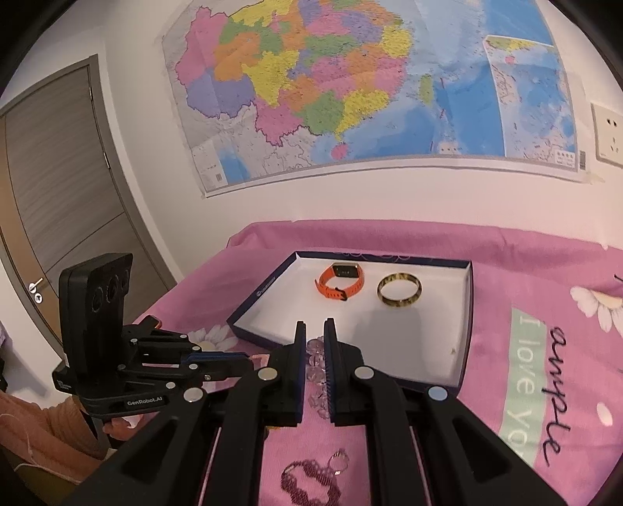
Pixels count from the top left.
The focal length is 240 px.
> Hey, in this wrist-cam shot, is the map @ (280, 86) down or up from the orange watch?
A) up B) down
A
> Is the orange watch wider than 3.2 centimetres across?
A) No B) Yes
B
